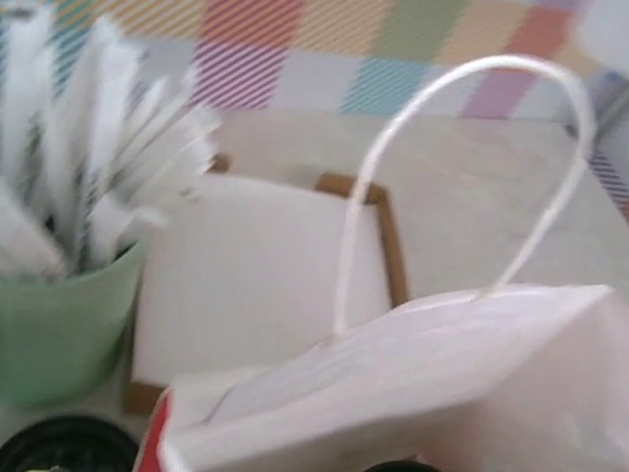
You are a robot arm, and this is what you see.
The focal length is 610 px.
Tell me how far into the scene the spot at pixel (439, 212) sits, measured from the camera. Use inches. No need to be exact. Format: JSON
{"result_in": 26}
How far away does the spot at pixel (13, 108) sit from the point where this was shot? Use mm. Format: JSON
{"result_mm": 332}
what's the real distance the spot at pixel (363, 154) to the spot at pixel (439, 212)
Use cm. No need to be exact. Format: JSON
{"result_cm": 10}
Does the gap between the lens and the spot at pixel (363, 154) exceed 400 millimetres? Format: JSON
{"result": true}
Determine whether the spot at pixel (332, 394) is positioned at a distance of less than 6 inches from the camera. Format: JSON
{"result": false}
